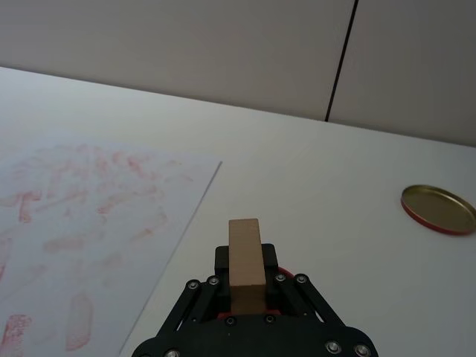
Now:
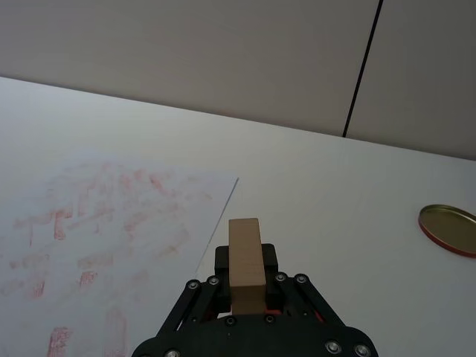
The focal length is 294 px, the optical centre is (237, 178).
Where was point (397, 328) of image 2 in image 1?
[382, 306]
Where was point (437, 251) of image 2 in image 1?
[421, 231]
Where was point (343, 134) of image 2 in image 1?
[326, 119]
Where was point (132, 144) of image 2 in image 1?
[108, 128]
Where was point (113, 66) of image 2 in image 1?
[90, 49]
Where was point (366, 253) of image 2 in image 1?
[350, 233]
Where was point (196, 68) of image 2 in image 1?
[177, 50]
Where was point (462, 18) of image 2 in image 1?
out of view
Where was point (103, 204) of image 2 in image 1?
[75, 186]
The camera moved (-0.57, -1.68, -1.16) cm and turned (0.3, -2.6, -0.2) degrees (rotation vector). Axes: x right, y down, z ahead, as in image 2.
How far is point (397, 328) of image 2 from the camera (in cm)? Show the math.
Same point in image 1: (382, 306)
Lens distortion: small
Without the rotation = (382, 306) rotated by (-0.3, 2.6, 0.2) degrees = (399, 311)
Disparity in y = 311 - 328 = -17 px
Pixels from centre = 311 - 178 = 133 px
Depth = (focal length * move down - pixels from centre * move ahead) / disparity = (294 * (-1.68) - 133 * (-1.16)) / (-17) = (-493.92 - (-154.28)) / (-17) = -339.64 / (-17) = 20.0 cm
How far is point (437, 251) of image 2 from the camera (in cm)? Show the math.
Same point in image 1: (421, 231)
Lens distortion: small
Without the rotation = (421, 231) rotated by (-0.3, 2.6, 0.2) degrees = (440, 235)
Disparity in y = 235 - 251 = -16 px
Pixels from centre = 235 - 178 = 57 px
Depth = (focal length * move down - pixels from centre * move ahead) / disparity = (294 * (-1.68) - 57 * (-1.16)) / (-16) = (-493.92 - (-66.12)) / (-16) = -427.8 / (-16) = 26.7 cm
